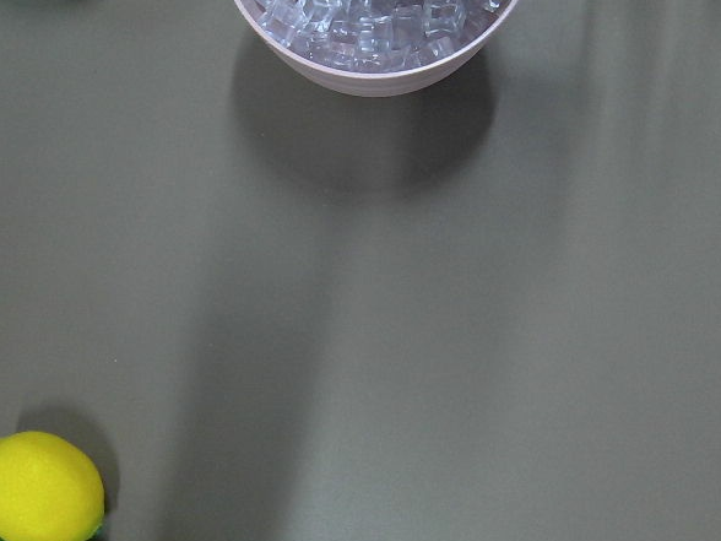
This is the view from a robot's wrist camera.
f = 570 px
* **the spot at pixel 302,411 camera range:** 15.9 inches
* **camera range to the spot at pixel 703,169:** 16.4 inches
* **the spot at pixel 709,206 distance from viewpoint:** 16.3 inches
